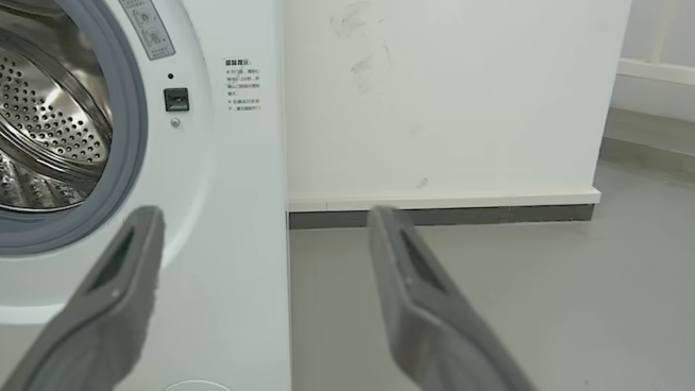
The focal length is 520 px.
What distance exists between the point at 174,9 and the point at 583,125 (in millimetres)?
961

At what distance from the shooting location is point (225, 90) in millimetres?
450

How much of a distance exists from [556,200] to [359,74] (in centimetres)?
51.6

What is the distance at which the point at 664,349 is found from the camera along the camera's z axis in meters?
0.91

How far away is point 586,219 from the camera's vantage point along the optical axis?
1267mm

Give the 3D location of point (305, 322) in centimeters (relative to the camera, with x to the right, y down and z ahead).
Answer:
(-7.7, 22.0, 92.3)

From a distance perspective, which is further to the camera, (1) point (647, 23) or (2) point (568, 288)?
(1) point (647, 23)

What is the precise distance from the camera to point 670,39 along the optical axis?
162.3 centimetres

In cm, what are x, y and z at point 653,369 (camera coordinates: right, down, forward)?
(44.7, 25.8, 86.4)

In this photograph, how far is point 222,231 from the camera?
51.4 centimetres

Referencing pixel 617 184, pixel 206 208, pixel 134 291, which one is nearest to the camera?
pixel 134 291

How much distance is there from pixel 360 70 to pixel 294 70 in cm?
13.0

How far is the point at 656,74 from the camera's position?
5.359ft

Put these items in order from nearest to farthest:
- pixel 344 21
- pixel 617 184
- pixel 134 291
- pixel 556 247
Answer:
pixel 134 291 < pixel 344 21 < pixel 556 247 < pixel 617 184

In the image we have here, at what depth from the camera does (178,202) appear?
1.675ft

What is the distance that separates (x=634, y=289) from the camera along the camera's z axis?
104.2 centimetres

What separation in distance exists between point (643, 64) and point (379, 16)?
101.3 centimetres

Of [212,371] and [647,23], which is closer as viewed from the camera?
[212,371]

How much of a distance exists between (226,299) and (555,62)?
83.6 centimetres

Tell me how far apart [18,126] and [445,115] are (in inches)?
31.75

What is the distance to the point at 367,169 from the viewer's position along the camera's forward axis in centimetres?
114.7

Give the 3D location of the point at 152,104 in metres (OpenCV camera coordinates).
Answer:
(-0.183, -0.086, 0.468)

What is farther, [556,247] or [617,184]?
[617,184]
